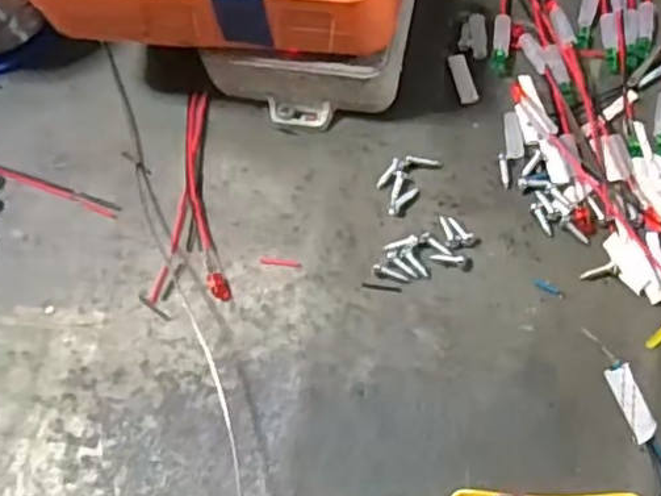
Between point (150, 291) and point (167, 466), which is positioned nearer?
point (167, 466)

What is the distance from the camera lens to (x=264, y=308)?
27.9 centimetres

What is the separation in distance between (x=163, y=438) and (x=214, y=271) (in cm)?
6.2

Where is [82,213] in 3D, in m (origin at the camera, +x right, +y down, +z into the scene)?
(-0.092, -0.013, 0.307)

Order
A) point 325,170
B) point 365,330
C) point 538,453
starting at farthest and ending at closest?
point 325,170 → point 365,330 → point 538,453

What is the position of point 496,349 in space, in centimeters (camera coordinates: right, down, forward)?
(6.0, 3.6, 25.6)

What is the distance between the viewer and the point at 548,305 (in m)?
0.259

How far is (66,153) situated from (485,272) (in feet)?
0.570

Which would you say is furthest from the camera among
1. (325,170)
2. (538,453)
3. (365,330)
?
(325,170)

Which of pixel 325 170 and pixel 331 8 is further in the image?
pixel 325 170

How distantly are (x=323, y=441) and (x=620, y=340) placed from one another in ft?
0.366

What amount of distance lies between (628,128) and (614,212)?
3.9 cm

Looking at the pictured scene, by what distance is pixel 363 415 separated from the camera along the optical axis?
0.256 meters

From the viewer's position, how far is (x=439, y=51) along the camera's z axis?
1.019 feet

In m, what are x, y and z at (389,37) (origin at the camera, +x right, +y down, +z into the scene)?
(0.023, -0.076, 0.271)

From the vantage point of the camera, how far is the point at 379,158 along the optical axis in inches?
11.66

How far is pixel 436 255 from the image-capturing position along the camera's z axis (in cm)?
27.3

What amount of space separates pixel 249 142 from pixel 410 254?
82mm

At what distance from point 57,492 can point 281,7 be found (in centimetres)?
17.8

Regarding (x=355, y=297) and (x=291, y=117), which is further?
(x=291, y=117)

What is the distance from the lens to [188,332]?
0.928 ft

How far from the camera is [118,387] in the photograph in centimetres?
27.7

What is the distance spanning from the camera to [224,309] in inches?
11.12
